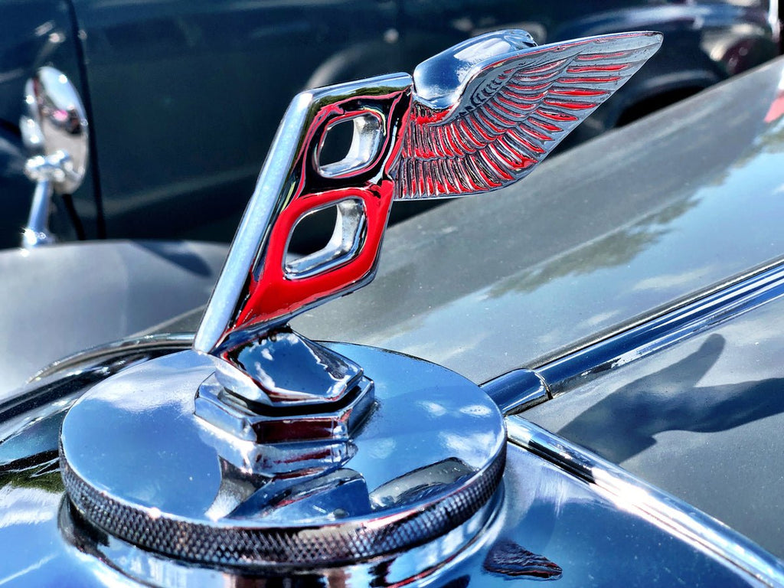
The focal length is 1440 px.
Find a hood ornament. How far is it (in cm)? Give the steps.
Pixel: (333, 406)
Edges: (135, 572), (530, 40)
Apparent size = √((530 - 135)² + (572 - 40)²) = 663 px
True size ≈ 12.9 cm
Depth = focal length × true size / apparent size = 1440 × 12.9 / 663 = 28.0 cm
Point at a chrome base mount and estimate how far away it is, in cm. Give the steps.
Pixel: (276, 478)
Edges: (63, 465), (502, 462)
Apparent size = √((502 - 63)² + (465 - 462)²) = 439 px
True size ≈ 8.4 cm
Depth = focal length × true size / apparent size = 1440 × 8.4 / 439 = 27.6 cm
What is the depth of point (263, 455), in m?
0.28
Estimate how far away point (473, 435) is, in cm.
28.4
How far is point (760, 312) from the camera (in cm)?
35.4
